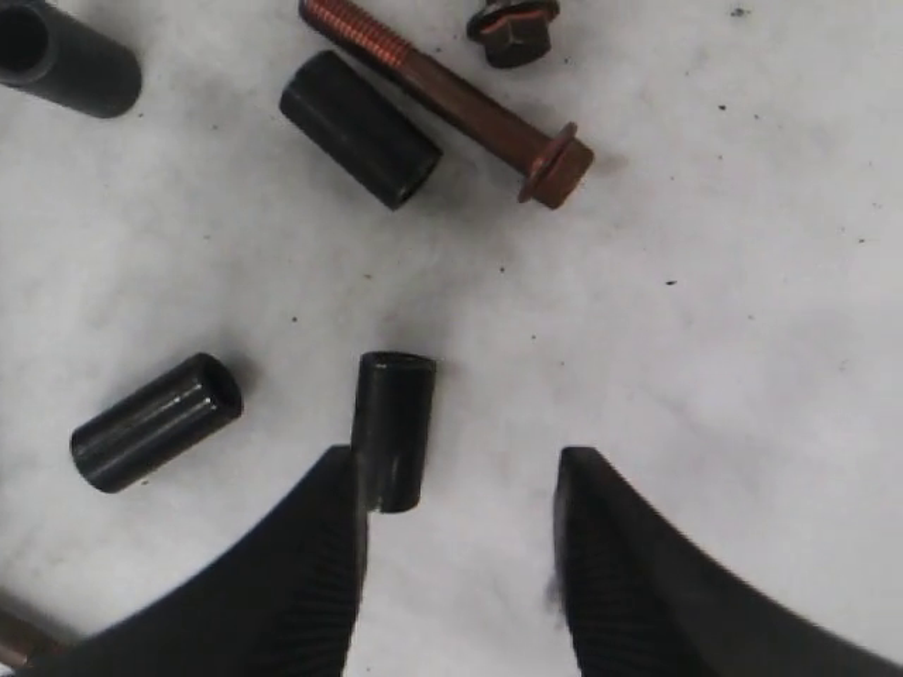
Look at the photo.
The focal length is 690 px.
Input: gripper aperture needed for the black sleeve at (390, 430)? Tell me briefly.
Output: I'd say 0.7 in.
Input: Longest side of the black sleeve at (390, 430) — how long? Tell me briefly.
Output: Probably 1.4 in.
